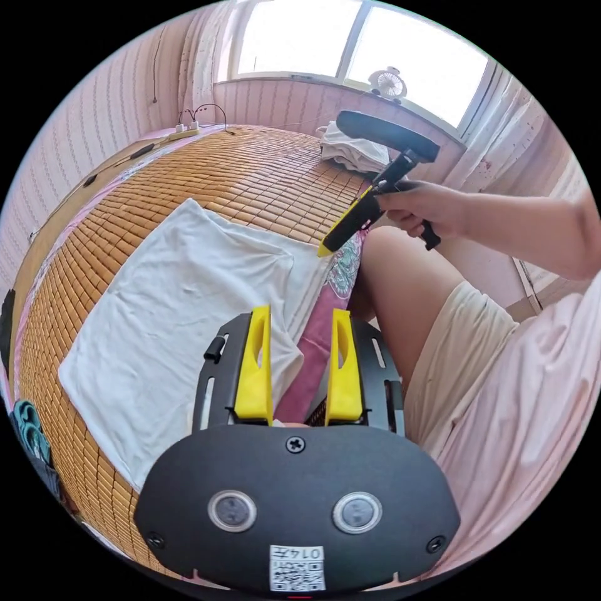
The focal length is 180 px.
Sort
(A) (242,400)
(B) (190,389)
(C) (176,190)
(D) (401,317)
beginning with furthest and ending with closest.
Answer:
(C) (176,190), (D) (401,317), (B) (190,389), (A) (242,400)

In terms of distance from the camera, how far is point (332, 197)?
0.370 meters

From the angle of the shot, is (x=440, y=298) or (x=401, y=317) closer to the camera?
(x=440, y=298)

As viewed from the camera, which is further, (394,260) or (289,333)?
(394,260)

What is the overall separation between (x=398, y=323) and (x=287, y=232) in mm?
239

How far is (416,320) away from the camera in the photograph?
217mm

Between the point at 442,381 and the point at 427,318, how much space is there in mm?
85

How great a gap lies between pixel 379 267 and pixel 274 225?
0.670 feet

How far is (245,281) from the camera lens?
0.237 metres

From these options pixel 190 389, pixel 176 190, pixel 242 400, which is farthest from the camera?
pixel 176 190

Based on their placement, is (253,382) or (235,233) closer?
(253,382)

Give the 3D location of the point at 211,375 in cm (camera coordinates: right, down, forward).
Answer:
(-4.2, 3.2, 7.1)

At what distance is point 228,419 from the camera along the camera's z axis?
55 mm

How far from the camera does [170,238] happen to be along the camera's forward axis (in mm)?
242

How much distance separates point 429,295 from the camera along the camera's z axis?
0.681 ft

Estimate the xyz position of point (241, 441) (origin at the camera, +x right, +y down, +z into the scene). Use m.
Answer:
(-0.020, 0.043, 0.045)

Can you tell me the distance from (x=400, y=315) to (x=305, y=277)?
0.157 metres

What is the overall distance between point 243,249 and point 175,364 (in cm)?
19.0

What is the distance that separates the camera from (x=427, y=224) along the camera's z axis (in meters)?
0.171

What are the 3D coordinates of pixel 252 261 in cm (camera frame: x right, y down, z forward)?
(-7.6, -6.8, 25.2)

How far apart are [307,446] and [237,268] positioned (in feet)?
0.790

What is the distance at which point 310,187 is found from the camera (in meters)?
0.375

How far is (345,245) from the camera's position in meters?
0.312
